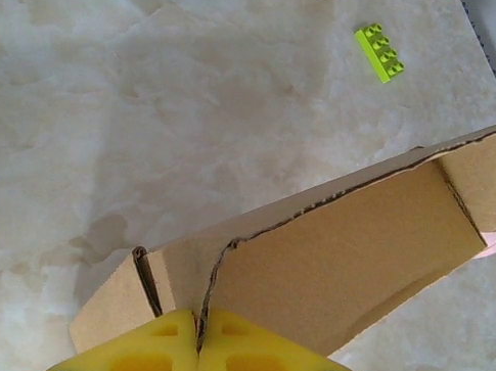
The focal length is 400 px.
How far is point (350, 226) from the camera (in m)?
0.153
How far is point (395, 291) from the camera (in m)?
0.150
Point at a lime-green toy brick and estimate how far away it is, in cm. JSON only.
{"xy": [379, 49], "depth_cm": 43.4}
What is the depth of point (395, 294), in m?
0.149
